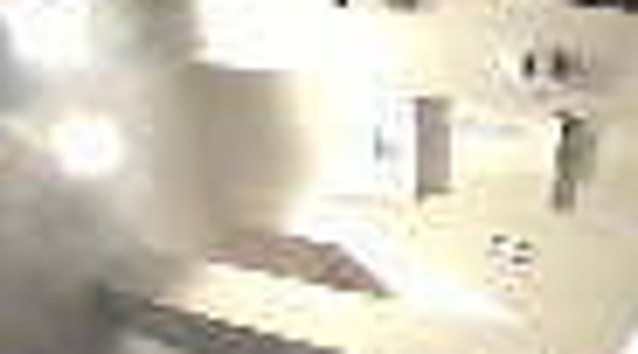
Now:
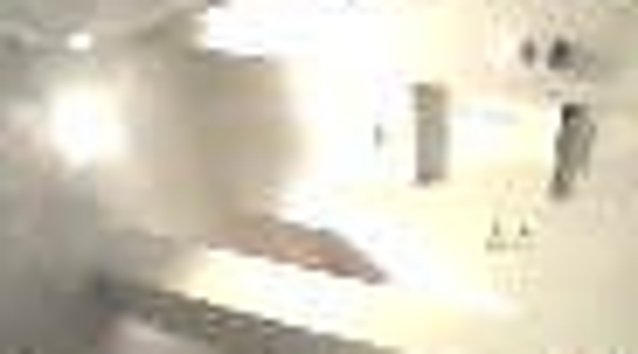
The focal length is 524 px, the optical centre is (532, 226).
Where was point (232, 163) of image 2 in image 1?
[234, 177]
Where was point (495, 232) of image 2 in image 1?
[497, 244]
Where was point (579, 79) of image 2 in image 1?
[579, 89]
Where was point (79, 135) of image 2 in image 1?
[81, 147]
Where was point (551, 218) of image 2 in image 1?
[552, 229]
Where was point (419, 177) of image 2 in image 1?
[420, 190]
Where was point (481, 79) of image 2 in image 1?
[483, 92]
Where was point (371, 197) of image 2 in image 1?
[372, 211]
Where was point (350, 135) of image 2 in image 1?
[351, 149]
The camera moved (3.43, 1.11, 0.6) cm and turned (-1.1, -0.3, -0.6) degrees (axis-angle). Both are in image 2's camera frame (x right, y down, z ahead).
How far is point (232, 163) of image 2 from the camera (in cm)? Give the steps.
Match in image 1: (234, 177)
Lens distortion: too large to triangulate
Depth by eye ~ 390.4 cm
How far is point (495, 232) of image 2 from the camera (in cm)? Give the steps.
Match in image 1: (497, 244)
Lens distortion: small
Without the rotation = (497, 244) rotated by (1.1, 0.3, 0.6) degrees = (500, 234)
Disparity in x = 500 - 495 = 5 px, too small to triangulate
Depth by eye ~ 385.2 cm
